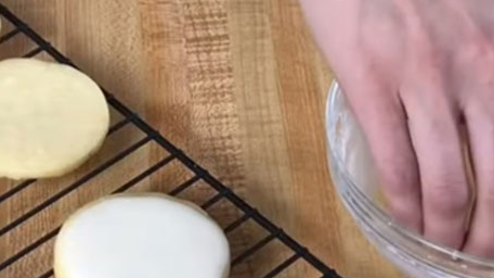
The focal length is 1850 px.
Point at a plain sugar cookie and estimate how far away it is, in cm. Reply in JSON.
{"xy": [143, 261], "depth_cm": 72.1}
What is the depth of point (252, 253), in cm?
74.3
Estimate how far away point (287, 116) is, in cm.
80.1
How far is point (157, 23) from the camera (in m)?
0.835
